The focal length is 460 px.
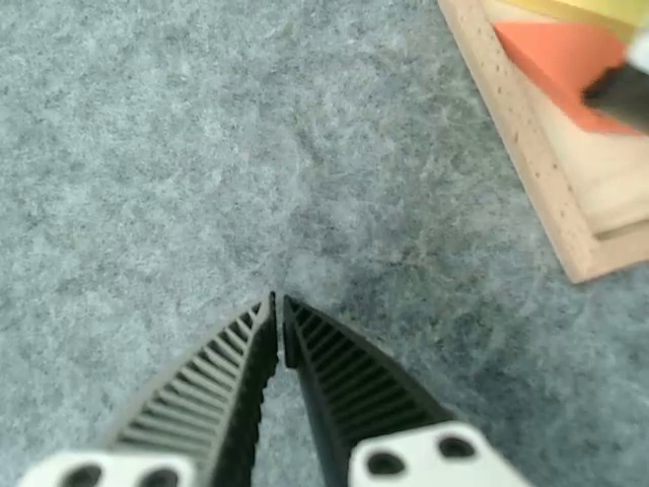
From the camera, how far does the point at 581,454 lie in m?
0.122

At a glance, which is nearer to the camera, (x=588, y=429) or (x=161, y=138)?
(x=588, y=429)

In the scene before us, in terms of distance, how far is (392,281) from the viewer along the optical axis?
0.136 m

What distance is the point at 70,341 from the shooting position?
0.464 feet

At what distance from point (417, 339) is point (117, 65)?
134 millimetres

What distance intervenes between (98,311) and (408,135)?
110 millimetres

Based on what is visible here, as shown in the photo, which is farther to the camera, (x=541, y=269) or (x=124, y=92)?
(x=124, y=92)

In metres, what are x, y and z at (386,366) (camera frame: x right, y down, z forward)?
(0.015, 0.027, 0.096)

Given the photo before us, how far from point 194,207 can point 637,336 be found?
0.133 metres

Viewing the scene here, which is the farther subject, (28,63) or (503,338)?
(28,63)

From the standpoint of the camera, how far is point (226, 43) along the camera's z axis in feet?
0.511

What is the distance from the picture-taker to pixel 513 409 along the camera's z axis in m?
0.126

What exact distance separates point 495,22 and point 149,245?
0.127 m

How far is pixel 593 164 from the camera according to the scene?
13.5 cm

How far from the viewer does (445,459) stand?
0.228ft

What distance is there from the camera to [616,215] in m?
0.132

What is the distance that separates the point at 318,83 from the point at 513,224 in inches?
2.93

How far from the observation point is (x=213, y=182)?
5.80 inches

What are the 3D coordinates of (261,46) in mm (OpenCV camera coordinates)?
(-17, -64, 154)

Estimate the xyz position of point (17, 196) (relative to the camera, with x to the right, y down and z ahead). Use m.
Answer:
(-0.098, -0.014, 0.153)

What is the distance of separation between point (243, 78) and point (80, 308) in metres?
0.090
